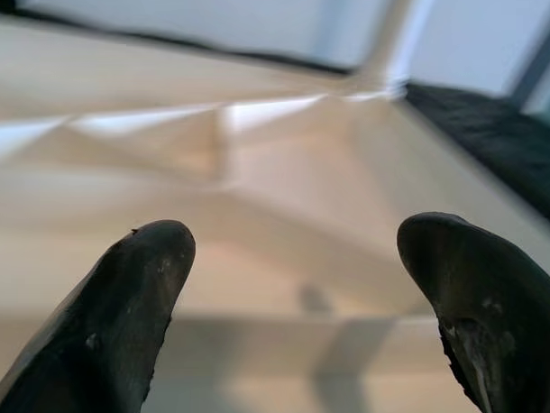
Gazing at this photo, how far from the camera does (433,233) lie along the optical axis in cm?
8.8

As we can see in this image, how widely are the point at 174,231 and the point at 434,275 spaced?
6.3 centimetres

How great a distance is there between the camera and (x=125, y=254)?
71mm

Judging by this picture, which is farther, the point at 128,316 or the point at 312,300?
the point at 312,300

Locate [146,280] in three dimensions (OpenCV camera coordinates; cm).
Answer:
(-2.5, 1.4, 7.0)

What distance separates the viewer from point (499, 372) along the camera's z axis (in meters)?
0.065

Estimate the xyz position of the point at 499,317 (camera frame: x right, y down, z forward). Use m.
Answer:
(0.039, 0.019, 0.064)

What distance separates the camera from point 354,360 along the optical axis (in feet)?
0.412

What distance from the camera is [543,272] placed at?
69mm

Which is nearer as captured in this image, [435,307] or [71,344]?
[71,344]

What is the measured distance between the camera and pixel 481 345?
2.69 inches

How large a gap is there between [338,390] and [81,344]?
0.093 m

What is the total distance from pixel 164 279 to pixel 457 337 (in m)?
0.063

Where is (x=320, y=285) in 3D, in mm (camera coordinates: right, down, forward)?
(19, 33, 154)

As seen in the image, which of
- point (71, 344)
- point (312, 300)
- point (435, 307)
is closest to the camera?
point (71, 344)

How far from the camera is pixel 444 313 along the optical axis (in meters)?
0.082

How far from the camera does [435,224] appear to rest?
0.291 ft

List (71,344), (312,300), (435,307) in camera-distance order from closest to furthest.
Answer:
(71,344), (435,307), (312,300)

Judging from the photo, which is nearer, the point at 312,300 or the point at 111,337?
the point at 111,337

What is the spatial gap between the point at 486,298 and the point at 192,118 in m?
0.180

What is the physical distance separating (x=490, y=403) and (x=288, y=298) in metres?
0.084

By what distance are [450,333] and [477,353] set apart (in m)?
0.010

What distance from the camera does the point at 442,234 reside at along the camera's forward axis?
8.4 centimetres
